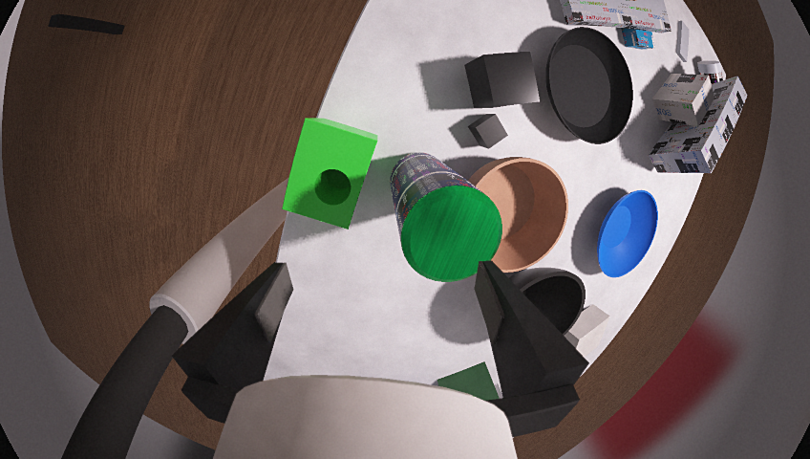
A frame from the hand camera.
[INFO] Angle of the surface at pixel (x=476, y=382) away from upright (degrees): 22
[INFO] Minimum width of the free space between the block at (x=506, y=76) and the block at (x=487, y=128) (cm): 0.7
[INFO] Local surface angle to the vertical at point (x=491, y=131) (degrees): 90
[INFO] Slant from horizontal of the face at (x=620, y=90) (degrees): 55
